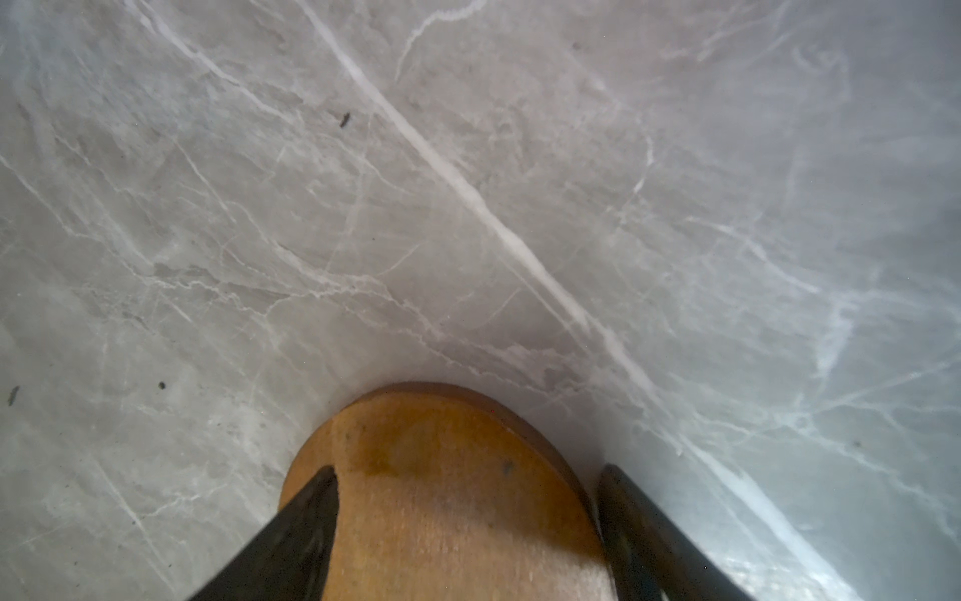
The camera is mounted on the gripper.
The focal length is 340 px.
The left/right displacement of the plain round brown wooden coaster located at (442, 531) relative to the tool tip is 0.7 cm to the left.
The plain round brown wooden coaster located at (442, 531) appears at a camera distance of 9.3 cm.
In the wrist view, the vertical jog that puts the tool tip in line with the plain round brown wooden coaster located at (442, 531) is 0.9 cm down.
